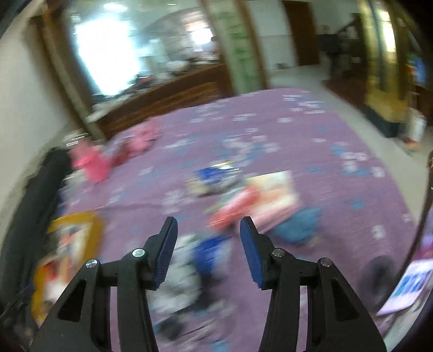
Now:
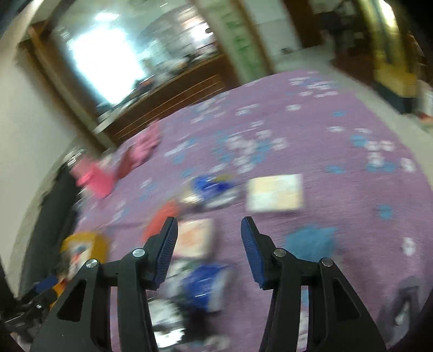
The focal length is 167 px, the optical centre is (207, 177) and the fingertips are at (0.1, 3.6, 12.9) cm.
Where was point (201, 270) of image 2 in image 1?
[207, 241]
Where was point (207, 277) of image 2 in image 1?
[212, 247]
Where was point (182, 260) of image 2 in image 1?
[188, 234]
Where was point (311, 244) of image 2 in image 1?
[296, 224]
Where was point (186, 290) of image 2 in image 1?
[193, 258]
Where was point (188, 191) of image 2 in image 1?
[188, 180]
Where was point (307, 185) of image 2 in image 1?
[294, 180]
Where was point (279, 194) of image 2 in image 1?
[271, 188]
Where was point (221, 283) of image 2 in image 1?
[227, 250]
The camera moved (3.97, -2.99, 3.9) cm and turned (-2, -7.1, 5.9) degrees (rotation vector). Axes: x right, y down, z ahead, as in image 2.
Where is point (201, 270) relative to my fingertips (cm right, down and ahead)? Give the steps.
In image 1: (207, 241)
Lens distortion: too large to triangulate
Estimated depth ≈ 16.7 cm
Right of the camera ≈ -0.7 cm
Down from the camera ≈ 10.5 cm
From the fingertips = (right, down, depth) - fingertips = (-0.7, 10.5, 16.7) - (0.1, 3.6, 12.9) = (-0.8, 6.9, 3.8) cm
Between the fingers? no
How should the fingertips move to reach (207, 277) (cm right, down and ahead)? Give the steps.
In image 1: (212, 247)
Lens distortion: too large to triangulate
Estimated depth ≈ 15.7 cm
Right of the camera ≈ 0.0 cm
Down from the camera ≈ 10.8 cm
From the fingertips = (right, down, depth) - fingertips = (0.0, 10.8, 15.7) - (0.1, 3.6, 12.9) = (-0.1, 7.2, 2.8) cm
Between the fingers? no
